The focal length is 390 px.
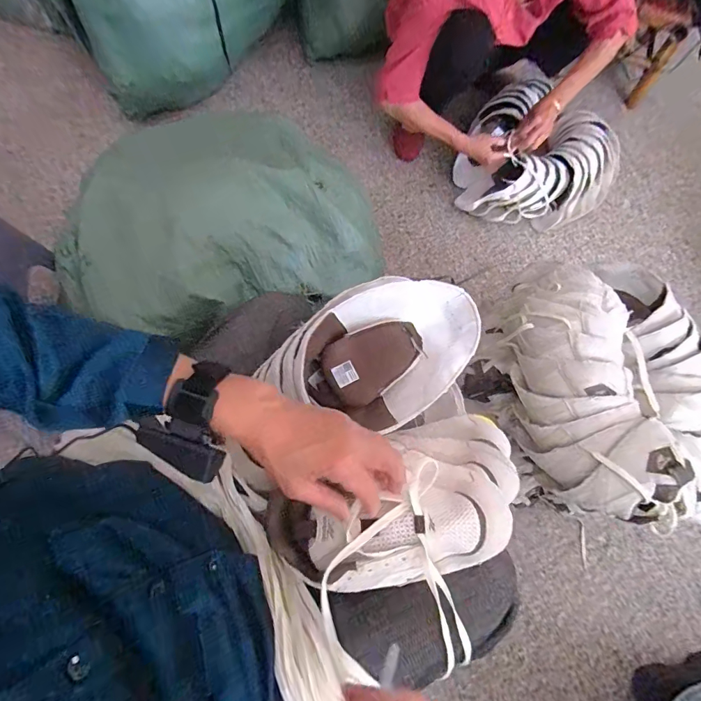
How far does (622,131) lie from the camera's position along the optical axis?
1.20m

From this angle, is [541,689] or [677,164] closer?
[541,689]

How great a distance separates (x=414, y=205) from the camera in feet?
3.59

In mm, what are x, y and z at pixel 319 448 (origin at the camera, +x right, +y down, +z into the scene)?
(-25, 79, 315)

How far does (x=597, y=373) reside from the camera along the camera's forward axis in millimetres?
546

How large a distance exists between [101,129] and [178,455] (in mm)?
1273

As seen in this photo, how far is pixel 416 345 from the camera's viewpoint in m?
0.46

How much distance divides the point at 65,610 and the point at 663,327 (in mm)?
794

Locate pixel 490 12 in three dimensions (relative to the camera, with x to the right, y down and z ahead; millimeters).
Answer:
(304, -730, 845)

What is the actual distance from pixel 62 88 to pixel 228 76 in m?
0.48

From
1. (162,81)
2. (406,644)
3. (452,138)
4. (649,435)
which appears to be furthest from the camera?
(162,81)

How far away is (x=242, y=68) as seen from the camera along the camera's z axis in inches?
45.40

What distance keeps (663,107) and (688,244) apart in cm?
48.4

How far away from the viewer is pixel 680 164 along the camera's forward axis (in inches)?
47.12

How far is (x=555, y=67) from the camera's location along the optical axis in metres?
1.18

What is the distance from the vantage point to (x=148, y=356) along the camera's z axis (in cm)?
32.4

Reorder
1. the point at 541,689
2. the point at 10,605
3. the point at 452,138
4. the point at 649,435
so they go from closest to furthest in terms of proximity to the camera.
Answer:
the point at 10,605
the point at 649,435
the point at 541,689
the point at 452,138

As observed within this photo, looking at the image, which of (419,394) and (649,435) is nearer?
(419,394)

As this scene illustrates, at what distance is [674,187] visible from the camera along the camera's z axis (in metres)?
1.17

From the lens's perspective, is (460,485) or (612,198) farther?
(612,198)

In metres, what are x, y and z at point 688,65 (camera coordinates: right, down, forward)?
(1.053, -0.888, 1.219)

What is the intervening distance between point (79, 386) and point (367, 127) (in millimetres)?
1077

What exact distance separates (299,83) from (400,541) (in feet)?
4.24
